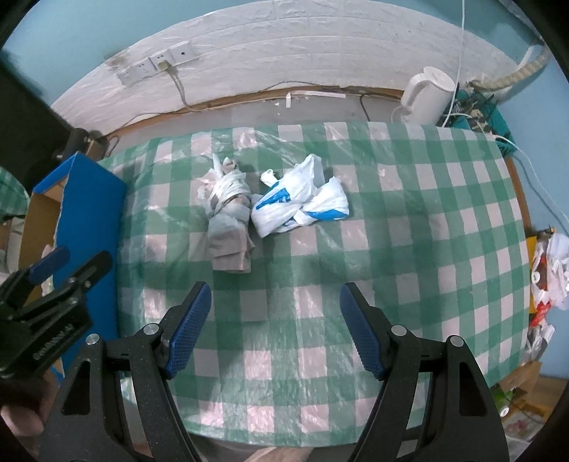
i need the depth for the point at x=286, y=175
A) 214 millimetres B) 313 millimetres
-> A) 214 millimetres
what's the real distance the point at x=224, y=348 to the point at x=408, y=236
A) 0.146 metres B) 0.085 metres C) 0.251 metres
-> C) 0.251 metres
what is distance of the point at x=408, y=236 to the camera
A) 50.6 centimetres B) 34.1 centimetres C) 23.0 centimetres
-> C) 23.0 centimetres
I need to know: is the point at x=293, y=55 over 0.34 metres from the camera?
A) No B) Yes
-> B) Yes
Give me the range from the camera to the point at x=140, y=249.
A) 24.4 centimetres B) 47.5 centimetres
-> A) 24.4 centimetres
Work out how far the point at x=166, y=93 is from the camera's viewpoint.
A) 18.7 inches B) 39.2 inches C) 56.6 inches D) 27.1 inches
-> D) 27.1 inches
